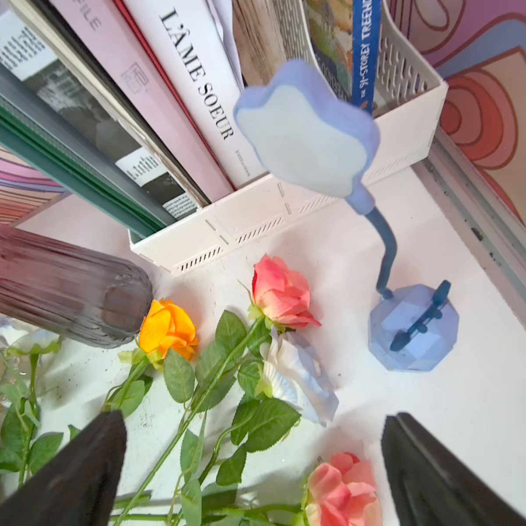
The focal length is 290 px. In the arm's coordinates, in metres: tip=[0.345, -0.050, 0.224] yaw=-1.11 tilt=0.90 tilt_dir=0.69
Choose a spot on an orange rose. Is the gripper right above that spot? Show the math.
Orange rose: at (169, 329)
Going straight down, the gripper lands at: (315, 411)
Error right in the picture ≈ -0.150 m
Error up in the picture ≈ 0.070 m
Picture right, in the arm's axes = (cos(yaw), sin(yaw)) = (cos(-1.11), sin(-1.11)) = (0.445, -0.896)
Picture up, in the arm's axes = (-sin(yaw), cos(yaw)) = (0.896, 0.445)
Move = error right · picture right + error up · picture up = -0.150 · (0.445, -0.896) + 0.070 · (0.896, 0.445) = (-0.004, 0.166) m
Target = tip + move = (0.345, -0.050) + (-0.004, 0.166) = (0.341, 0.116) m
Distance to move = √((-0.004)² + 0.166²) = 0.166 m
Lined up (within 0.02 m)? 0.166 ≥ 0.02, so no
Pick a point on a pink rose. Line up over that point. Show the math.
Pink rose: at (342, 483)
Going straight down, the gripper lands at: (315, 411)
Error right in the picture ≈ 0.018 m
Error up in the picture ≈ -0.046 m
Picture right, in the arm's axes = (cos(yaw), sin(yaw)) = (cos(-1.11), sin(-1.11)) = (0.445, -0.896)
Picture up, in the arm's axes = (-sin(yaw), cos(yaw)) = (0.896, 0.445)
Move = error right · picture right + error up · picture up = 0.018 · (0.445, -0.896) + (-0.046) · (0.896, 0.445) = (-0.033, -0.037) m
Target = tip + move = (0.345, -0.050) + (-0.033, -0.037) = (0.312, -0.087) m
Distance to move = √((-0.033)² + (-0.037)²) = 0.050 m
Already lined up (within 0.02 m)? 0.050 ≥ 0.02, so no
